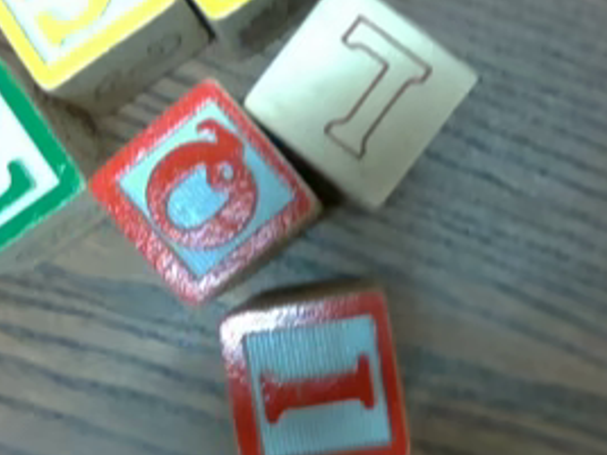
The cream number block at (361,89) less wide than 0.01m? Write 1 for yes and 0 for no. 0
